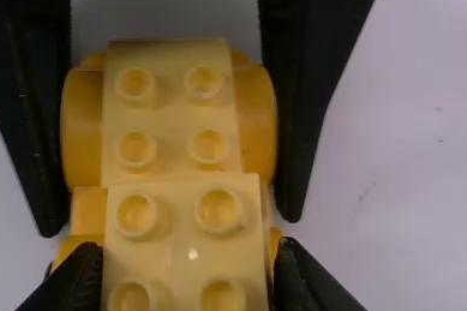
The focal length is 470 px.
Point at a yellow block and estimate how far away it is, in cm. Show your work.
Location: (185, 297)
Opposite edges: (103, 274), (265, 274)
Size in pixels = 265 - 103 = 162 px
True size ~ 3.0 cm
Distance = focal length * true size / size in pixels = 470 * 3.0 / 162 = 8.7 cm
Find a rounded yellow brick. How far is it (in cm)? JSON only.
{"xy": [222, 304], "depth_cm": 8.3}
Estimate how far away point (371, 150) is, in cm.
15.0
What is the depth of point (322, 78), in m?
0.105
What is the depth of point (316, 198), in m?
0.142
